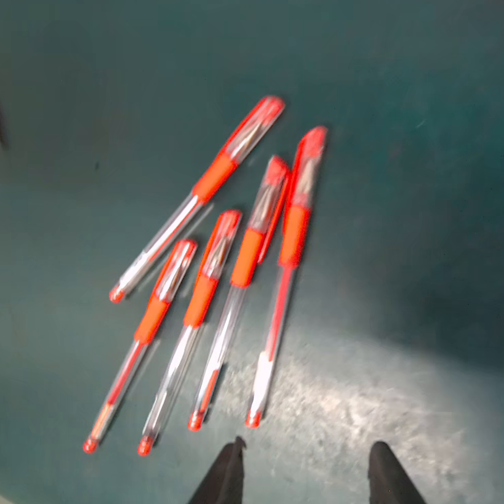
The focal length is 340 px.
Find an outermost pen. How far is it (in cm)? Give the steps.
Pixel: (313, 142)
Edges: (253, 427), (314, 128)
Apparent size = sqrt((314 - 253)**2 + (427 - 128)**2) = 305 px
Physical size ~ 15.2 cm
Depth = focal length * physical size / apparent size = 340 * 15.2 / 305 = 16.9 cm
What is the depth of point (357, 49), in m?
0.171
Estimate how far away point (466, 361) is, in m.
0.157
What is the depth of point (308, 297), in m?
0.181
